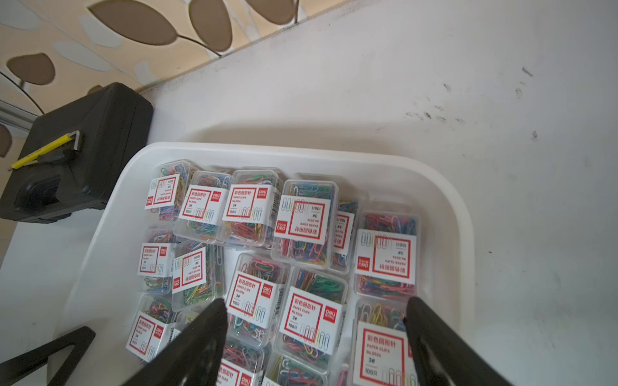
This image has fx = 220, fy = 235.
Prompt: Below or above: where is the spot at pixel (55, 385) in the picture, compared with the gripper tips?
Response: below

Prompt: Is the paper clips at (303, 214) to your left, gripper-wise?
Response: yes

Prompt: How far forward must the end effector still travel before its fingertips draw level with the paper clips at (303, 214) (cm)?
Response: 11

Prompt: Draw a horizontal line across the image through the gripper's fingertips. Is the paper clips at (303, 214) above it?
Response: yes

